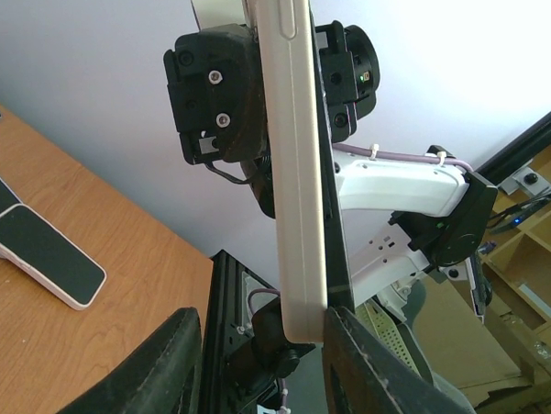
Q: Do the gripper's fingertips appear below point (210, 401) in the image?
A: no
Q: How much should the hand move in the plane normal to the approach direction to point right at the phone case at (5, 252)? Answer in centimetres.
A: 28.9 cm to the left; 15.5 cm down
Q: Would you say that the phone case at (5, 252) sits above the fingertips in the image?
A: yes
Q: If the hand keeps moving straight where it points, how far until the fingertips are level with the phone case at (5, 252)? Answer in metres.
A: approximately 0.267 m
